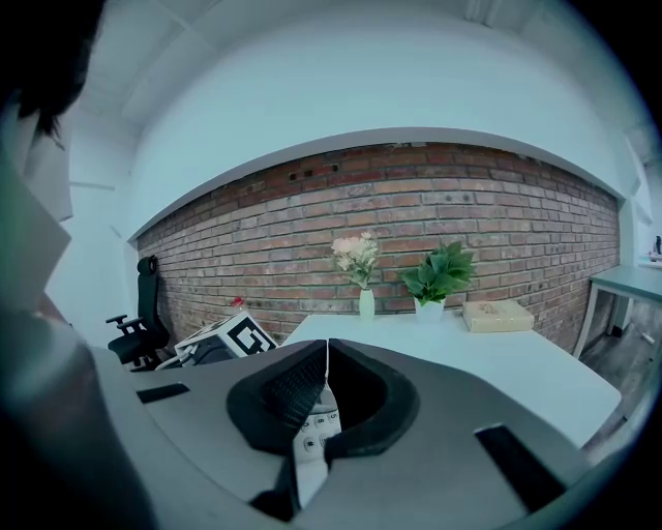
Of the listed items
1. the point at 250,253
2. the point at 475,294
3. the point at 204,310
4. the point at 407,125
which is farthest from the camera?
the point at 204,310

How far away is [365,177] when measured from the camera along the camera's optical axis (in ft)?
1.94

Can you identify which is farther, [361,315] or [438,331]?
[361,315]

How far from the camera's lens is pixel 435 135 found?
43.0 cm

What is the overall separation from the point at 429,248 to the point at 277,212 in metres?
0.68

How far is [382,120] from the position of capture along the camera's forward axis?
425 millimetres

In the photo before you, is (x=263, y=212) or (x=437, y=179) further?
(x=263, y=212)

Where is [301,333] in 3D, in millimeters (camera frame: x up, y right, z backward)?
(-255, -105, -517)

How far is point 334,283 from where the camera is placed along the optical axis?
65.5 cm

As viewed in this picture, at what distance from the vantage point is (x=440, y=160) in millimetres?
520

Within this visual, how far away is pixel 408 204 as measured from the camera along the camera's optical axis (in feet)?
1.87

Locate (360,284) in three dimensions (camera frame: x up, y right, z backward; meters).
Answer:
(-0.073, 0.094, -0.496)

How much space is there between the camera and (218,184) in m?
0.67

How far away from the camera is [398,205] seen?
0.58 m

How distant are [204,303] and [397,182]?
130.3 cm

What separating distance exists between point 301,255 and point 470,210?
75.8 centimetres

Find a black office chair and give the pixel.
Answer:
(140, 321)

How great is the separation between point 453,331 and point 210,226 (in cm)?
125.6
